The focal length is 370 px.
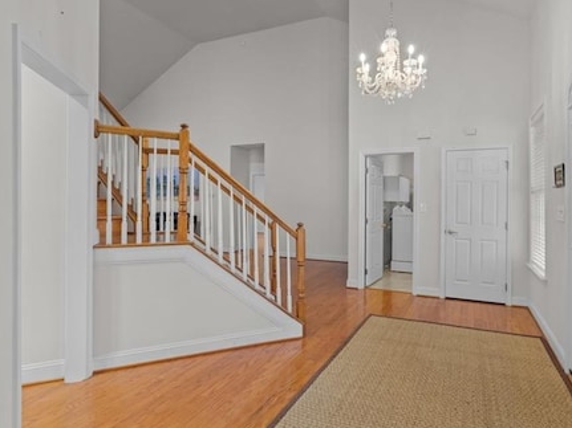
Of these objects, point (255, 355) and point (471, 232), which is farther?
point (471, 232)

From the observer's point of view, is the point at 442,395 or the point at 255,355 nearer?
the point at 442,395

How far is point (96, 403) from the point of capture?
273cm

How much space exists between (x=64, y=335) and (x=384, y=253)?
5.02 metres

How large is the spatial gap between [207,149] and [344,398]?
717 cm

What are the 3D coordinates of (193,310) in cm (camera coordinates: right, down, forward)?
(-77, 82, 339)

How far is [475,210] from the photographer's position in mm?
4655

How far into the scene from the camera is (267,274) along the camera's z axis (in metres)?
3.57

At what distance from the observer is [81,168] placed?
298 cm

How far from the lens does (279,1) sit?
21.9 ft

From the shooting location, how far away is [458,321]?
13.1 ft

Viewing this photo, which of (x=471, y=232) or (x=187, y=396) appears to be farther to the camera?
(x=471, y=232)

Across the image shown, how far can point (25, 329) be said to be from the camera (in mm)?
3023

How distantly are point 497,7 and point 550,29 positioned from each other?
1.45m

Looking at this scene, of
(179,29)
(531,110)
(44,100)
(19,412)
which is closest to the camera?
(19,412)

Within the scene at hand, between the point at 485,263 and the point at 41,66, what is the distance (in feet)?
16.0

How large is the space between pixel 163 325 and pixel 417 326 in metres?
2.47

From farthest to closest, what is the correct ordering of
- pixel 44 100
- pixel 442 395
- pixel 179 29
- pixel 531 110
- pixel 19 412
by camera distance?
pixel 179 29, pixel 531 110, pixel 44 100, pixel 442 395, pixel 19 412

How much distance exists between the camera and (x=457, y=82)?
4713 millimetres

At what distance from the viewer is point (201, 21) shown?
7.67 metres

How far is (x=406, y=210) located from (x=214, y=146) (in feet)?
15.0

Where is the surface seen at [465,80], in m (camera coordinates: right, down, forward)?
(2.44, -1.82, 4.67)

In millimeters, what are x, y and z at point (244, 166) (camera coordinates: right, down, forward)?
(-912, -1147, 8997)
